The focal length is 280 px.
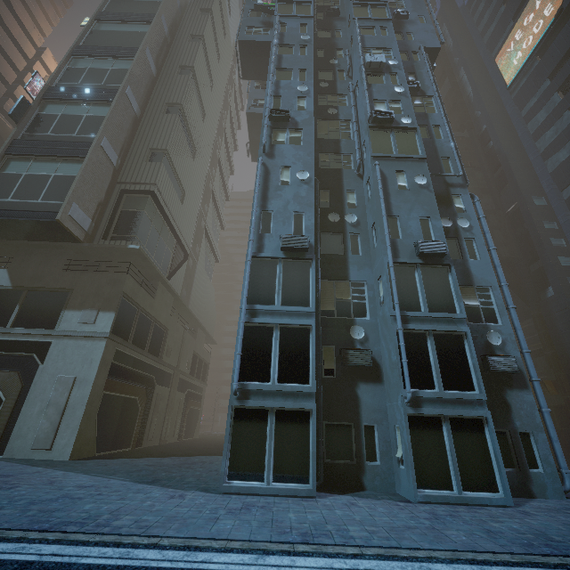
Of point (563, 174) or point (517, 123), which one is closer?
point (563, 174)

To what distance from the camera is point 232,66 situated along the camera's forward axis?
45500 mm

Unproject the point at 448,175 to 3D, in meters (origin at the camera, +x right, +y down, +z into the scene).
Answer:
(9.40, -6.33, 16.39)

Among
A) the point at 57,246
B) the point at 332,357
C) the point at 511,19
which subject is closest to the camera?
the point at 332,357

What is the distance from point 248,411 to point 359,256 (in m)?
8.83

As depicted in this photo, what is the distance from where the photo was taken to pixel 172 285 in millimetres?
25500

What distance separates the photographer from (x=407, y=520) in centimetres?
703

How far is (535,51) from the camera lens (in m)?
30.6

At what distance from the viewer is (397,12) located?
2472 cm

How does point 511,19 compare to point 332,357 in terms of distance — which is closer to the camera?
point 332,357

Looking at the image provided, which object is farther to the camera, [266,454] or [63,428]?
[63,428]

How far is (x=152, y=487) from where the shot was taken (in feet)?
30.1

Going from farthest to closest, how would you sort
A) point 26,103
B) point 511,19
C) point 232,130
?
point 232,130 > point 511,19 > point 26,103

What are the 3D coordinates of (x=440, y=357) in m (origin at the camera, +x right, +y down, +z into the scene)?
(5.91, 2.76, 10.84)

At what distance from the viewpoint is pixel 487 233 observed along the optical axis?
15.4 metres

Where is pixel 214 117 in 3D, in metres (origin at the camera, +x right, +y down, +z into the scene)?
(-9.10, -21.57, 36.62)

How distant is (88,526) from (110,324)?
12827mm

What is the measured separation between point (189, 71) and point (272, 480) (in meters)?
35.0

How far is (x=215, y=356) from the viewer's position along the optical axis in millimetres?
72688

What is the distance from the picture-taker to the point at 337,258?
1427cm

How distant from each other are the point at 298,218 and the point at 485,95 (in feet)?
123

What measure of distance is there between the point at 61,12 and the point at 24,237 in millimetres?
51607

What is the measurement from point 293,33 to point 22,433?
29.9 meters
